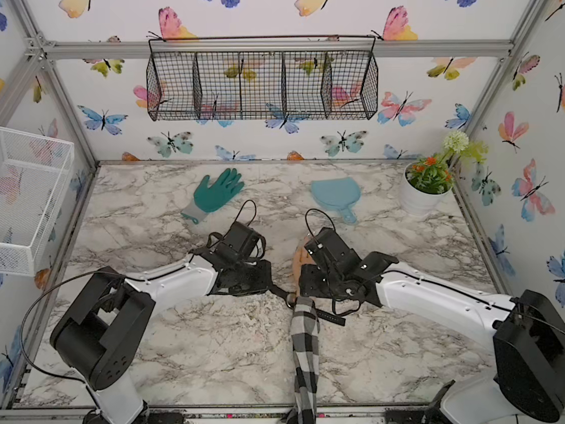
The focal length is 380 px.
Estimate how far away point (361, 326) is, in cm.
89.9
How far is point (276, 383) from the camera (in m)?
0.816
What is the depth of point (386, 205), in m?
1.129
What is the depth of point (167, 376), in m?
0.828
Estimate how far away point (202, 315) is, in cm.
91.2
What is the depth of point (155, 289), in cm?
52.0
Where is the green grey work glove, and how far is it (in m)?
(207, 198), 1.135 m
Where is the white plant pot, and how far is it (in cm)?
(427, 189), 103.1 cm
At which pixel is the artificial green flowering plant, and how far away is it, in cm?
(424, 174), 97.4 cm
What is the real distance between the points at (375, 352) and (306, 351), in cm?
17.6
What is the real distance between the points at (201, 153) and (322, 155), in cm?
40.1
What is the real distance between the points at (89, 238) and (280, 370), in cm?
62.3
